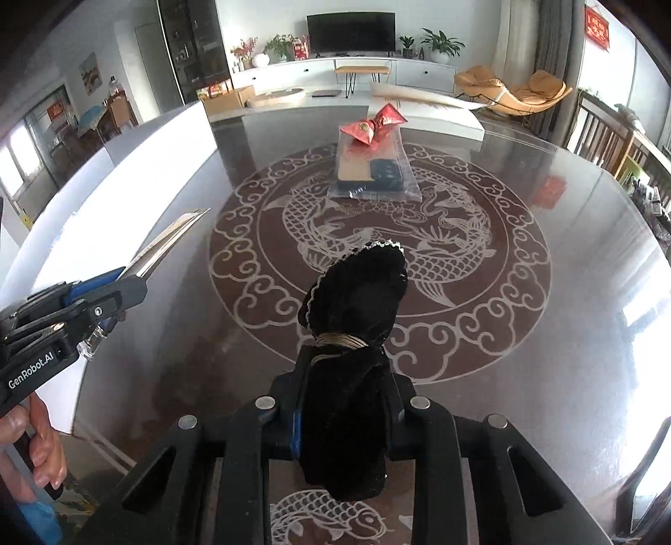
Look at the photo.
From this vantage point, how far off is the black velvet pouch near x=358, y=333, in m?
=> 0.117 meters
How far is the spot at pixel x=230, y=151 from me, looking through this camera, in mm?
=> 367 millimeters
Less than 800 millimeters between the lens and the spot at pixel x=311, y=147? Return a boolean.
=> true
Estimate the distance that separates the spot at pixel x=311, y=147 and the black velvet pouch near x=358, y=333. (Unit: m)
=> 0.323 meters
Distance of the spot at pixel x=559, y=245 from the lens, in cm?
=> 21.7 centimeters
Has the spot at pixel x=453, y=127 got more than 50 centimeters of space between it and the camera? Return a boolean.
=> false
